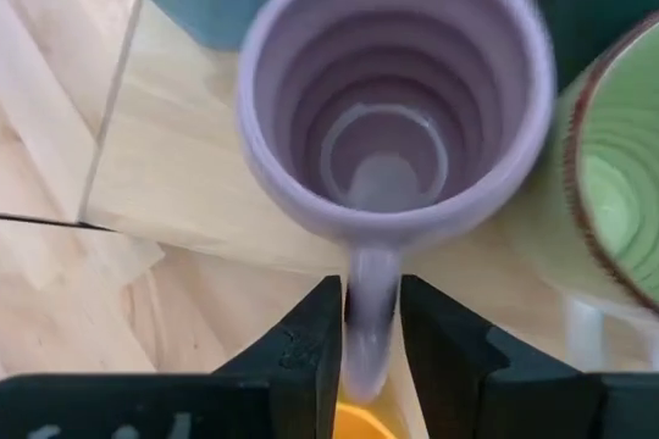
(1) Which vertical direction in the frame gets the purple mug located at (396, 89) over to the ribbed green ceramic mug located at (591, 243)?
Solution: Down.
(2) jaws right of the ribbed green ceramic mug located at (591, 243)? Write 1 for yes and 0 for no.
Solution: 0
(3) The purple mug located at (396, 89): which way does the ribbed green ceramic mug located at (591, 243) have to move to get there, right or left?
Solution: Left.
